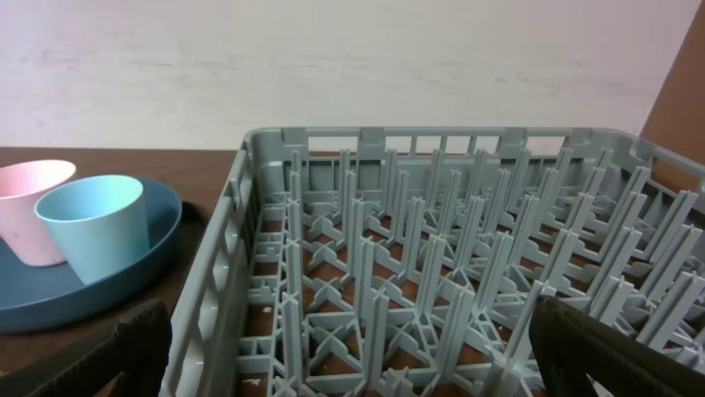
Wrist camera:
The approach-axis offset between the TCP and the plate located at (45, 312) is 13 cm.
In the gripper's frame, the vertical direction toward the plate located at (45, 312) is down.
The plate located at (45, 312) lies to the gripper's left.
